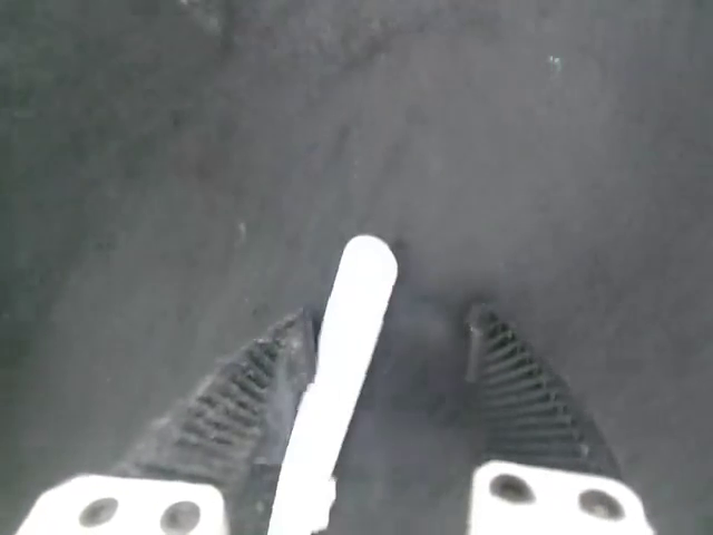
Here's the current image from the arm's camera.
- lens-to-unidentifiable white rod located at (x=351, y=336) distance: 0.127 m
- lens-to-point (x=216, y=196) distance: 0.118 m
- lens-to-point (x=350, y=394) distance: 0.130 m
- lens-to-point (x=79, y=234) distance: 0.122 m
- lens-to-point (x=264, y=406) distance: 0.098 m
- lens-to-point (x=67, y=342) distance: 0.131 m
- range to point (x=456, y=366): 0.133 m
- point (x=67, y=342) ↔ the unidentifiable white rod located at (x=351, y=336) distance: 0.073 m
